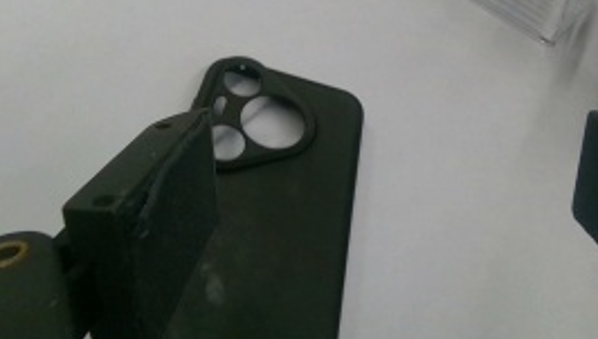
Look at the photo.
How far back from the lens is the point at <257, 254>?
The depth is 18.7cm.
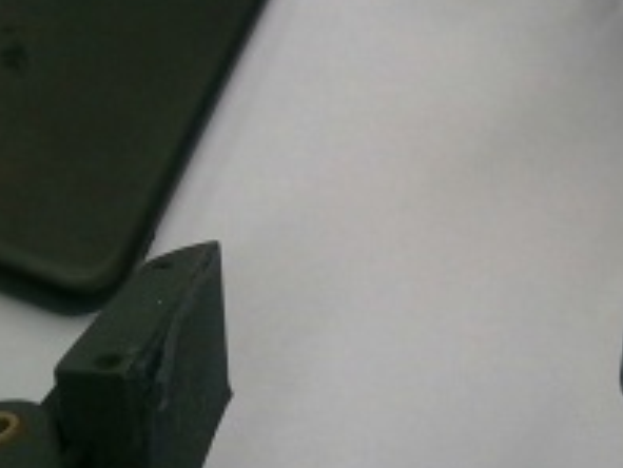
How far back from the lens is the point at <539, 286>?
The depth is 21.2cm.
